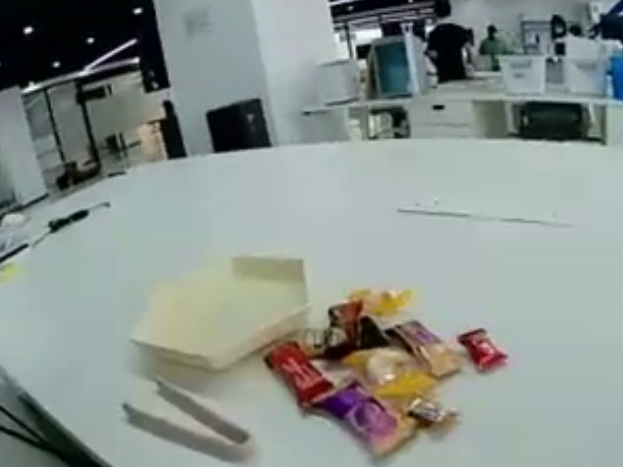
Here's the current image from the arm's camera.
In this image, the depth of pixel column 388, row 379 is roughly 32.5 cm.
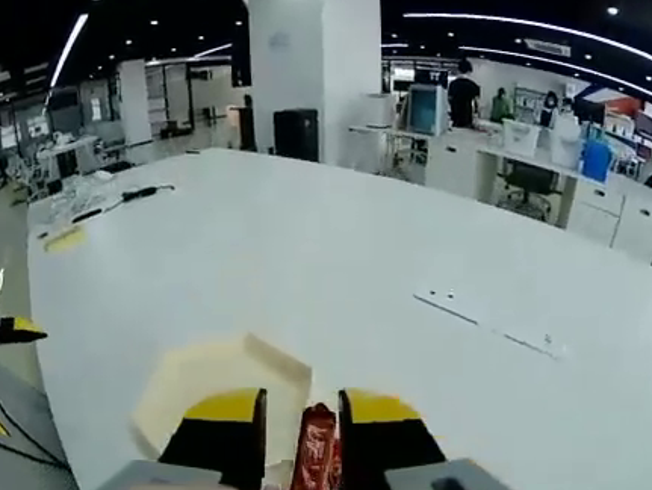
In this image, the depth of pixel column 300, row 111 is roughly 274.4 cm.
